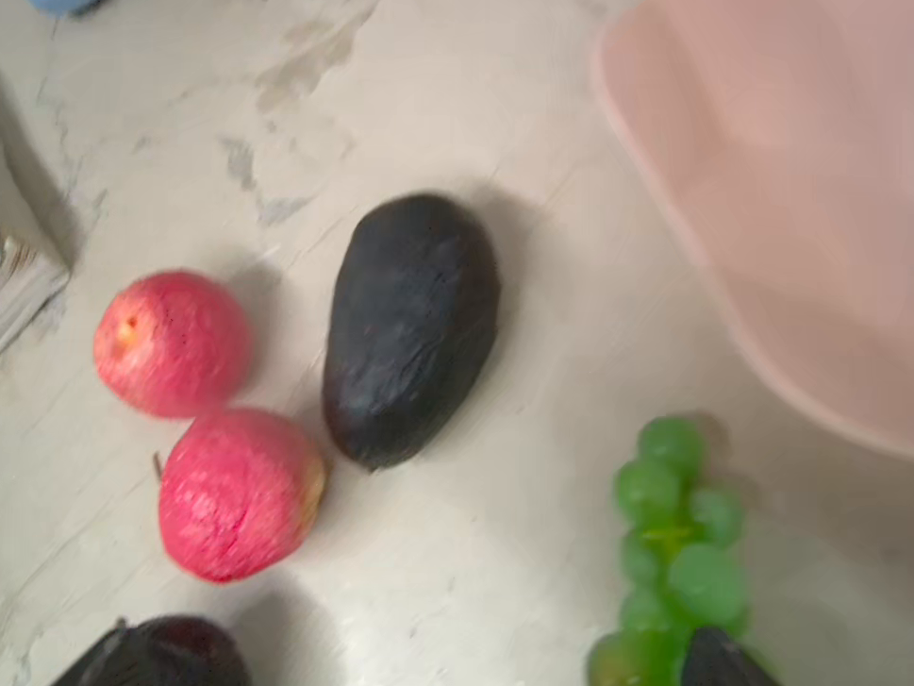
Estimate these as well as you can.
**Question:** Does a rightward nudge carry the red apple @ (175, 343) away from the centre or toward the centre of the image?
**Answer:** toward the centre

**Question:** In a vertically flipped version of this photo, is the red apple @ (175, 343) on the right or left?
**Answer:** left

